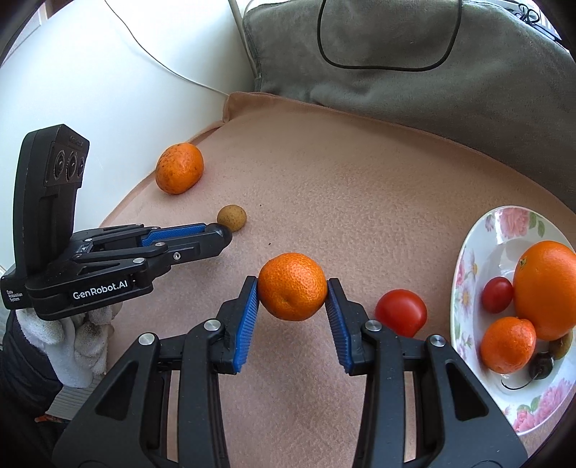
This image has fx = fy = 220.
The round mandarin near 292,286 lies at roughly 102 mm from the camera.
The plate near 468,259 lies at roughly 107 mm from the camera.
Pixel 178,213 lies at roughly 241 mm from the camera.
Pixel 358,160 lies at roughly 224 mm from the camera.
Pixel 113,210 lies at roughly 289 mm from the camera.
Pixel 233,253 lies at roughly 188 mm from the camera.
